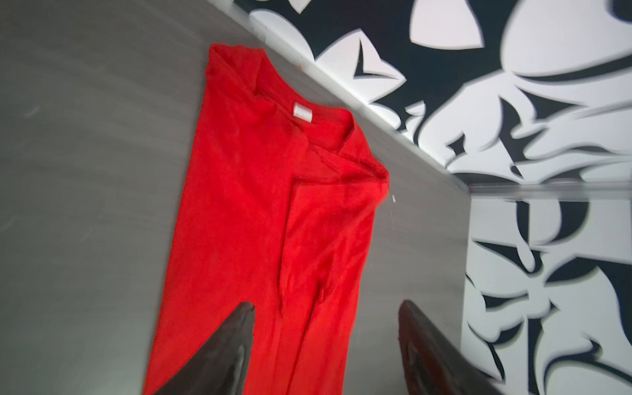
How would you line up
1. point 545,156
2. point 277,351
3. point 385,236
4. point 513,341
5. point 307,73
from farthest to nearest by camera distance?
1. point 513,341
2. point 545,156
3. point 385,236
4. point 307,73
5. point 277,351

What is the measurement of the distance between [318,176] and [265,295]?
0.154 m

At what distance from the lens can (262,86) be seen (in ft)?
0.864

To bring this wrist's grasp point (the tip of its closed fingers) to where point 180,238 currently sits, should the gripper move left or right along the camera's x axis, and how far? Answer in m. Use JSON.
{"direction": "left", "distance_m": 0.133}

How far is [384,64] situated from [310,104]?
0.121 meters

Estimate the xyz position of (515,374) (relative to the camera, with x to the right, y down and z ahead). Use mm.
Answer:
(485, 436, 556)

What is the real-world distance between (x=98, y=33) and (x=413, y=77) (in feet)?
1.167

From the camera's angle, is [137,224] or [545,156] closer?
[137,224]

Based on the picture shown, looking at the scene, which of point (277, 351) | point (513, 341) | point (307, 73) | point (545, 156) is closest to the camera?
point (277, 351)

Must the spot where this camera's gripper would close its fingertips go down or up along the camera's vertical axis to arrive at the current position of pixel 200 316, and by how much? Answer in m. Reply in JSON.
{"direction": "down", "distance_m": 0.064}

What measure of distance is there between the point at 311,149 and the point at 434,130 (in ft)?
0.965

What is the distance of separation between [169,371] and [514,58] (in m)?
0.491

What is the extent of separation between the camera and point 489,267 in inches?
25.33

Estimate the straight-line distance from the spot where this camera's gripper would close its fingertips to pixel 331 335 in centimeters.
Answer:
26.6

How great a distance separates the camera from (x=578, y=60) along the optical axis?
0.261 meters

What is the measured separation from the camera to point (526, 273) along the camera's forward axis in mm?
584

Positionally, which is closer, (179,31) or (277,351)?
(179,31)

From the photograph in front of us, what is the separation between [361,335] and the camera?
0.366 metres

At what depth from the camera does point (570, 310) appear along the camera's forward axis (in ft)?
1.694

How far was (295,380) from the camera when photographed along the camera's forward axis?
0.278 metres

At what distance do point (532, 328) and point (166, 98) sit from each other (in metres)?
0.857

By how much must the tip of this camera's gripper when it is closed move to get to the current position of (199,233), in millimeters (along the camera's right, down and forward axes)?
(-121, -11, 124)

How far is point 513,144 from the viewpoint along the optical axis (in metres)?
0.451

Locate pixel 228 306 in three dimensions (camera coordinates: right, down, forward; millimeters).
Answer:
(-99, 115, 232)

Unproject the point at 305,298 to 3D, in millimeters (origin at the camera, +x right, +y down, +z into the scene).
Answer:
(-22, 134, 294)

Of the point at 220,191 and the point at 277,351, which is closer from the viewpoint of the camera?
the point at 220,191

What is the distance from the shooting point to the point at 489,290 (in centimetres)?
63.1
